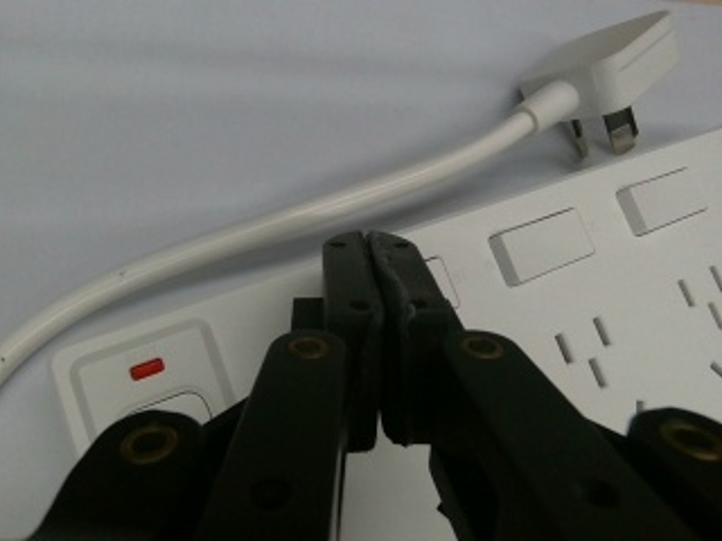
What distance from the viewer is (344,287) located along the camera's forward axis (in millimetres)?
85

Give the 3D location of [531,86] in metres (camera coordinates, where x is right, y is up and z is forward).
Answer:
(0.055, 0.059, 0.161)

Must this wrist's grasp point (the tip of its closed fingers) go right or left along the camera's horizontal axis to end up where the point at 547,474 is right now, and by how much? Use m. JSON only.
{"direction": "right", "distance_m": 0.016}

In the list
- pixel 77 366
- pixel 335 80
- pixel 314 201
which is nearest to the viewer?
pixel 77 366

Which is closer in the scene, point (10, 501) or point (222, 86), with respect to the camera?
point (10, 501)

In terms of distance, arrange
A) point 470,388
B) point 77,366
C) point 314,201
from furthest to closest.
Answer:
point 314,201 → point 77,366 → point 470,388

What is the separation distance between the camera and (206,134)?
0.139 meters

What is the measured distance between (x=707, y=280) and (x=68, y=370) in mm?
166

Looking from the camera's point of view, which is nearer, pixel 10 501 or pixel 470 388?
pixel 470 388

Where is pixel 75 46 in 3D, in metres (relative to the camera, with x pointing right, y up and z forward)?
(-0.082, 0.064, 0.134)

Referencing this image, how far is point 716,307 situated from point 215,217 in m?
0.143

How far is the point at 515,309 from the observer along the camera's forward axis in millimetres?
125

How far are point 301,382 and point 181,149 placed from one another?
0.097 metres

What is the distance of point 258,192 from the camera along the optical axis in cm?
14.0

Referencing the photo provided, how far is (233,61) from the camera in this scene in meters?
0.147

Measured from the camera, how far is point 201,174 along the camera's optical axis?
13.7 centimetres

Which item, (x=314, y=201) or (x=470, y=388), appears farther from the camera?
(x=314, y=201)

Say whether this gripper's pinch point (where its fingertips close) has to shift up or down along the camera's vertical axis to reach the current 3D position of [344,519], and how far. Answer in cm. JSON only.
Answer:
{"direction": "down", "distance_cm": 4.7}

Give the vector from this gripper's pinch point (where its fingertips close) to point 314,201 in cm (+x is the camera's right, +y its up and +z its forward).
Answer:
(-1.5, 2.4, 1.4)

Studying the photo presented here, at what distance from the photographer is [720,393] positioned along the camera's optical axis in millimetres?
138

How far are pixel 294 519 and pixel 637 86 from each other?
0.152m

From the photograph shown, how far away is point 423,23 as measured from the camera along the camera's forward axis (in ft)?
0.554

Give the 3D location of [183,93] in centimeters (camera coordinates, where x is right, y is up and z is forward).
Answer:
(-5.2, 5.2, 14.0)

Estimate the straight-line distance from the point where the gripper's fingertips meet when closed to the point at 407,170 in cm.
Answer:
4.0

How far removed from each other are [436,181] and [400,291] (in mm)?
60

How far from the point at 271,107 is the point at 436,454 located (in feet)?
0.366

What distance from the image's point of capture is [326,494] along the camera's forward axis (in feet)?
0.161
